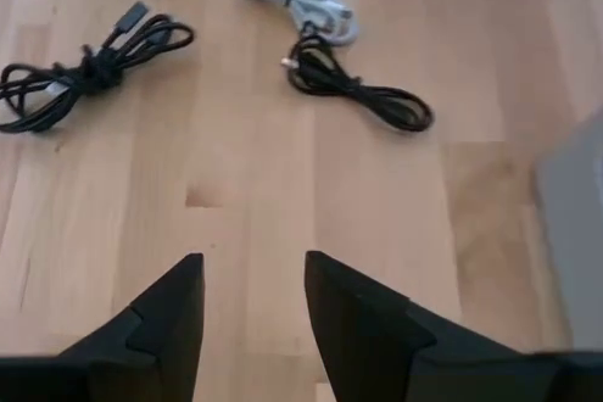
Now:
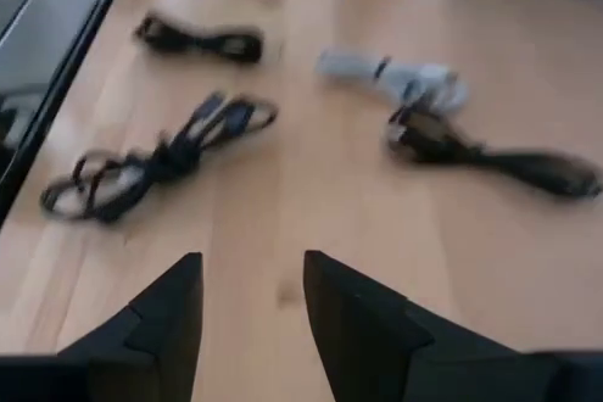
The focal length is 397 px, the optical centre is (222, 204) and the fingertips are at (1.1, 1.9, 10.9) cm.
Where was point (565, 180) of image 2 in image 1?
[407, 118]
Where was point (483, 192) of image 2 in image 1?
[352, 120]
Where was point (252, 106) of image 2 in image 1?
[173, 24]
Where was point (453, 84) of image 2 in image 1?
[348, 21]
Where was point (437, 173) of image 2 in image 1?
[321, 101]
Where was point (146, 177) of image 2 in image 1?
[73, 91]
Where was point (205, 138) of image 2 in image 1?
[127, 53]
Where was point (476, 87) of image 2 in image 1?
[369, 24]
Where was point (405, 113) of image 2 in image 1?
[302, 46]
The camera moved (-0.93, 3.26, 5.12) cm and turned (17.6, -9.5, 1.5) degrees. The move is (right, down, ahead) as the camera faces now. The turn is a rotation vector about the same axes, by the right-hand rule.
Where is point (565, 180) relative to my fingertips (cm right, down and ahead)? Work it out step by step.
Same point in image 1: (407, 118)
Lens distortion: small
Without the rotation = (407, 118) rotated by (-17.6, 9.5, -1.5) degrees = (489, 233)
Parallax in x = 489 - 565 = -76 px
Pixels from centre = 489 - 222 = 267 px
Depth = (focal length · move right - pixels from centre · move ahead) / parallax = (397 · (-0.93) - 267 · 5.12) / (-76) = (-369.21 - 1367.04) / (-76) = -1736.25 / (-76) = 22.8 cm
Right of the camera ≈ 20.0 cm
Down from the camera ≈ -1.4 cm
Offset = (right, down, depth) - fingertips = (20.0, -1.4, 22.8) - (1.1, 1.9, 10.9) = (18.9, -3.3, 11.9) cm
Between the fingers? no
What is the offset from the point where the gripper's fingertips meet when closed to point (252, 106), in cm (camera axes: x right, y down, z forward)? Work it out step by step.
Same point in image 1: (173, 24)
Lens distortion: small
Without the rotation = (173, 24) rotated by (-17.6, 9.5, -1.5) degrees = (238, 158)
Parallax in y = 158 - 106 = 52 px
Pixels from centre = 158 - 204 = -46 px
Depth = (focal length · move down - pixels from centre · move ahead) / parallax = (397 · 3.26 - (-46) · 5.12) / 52 = (1294.22 - (-235.52)) / 52 = 1529.74 / 52 = 29.4 cm
Right of the camera = (x - centre x) · depth / focal length = (252 - 222) · 29.4 / 397 = 2.2 cm
Down from the camera = (y - centre y) · depth / focal length = (106 - 204) · 29.4 / 397 = -7.3 cm
Offset = (right, down, depth) - fingertips = (2.2, -7.3, 29.4) - (1.1, 1.9, 10.9) = (1.1, -9.2, 18.5) cm
Between the fingers? no
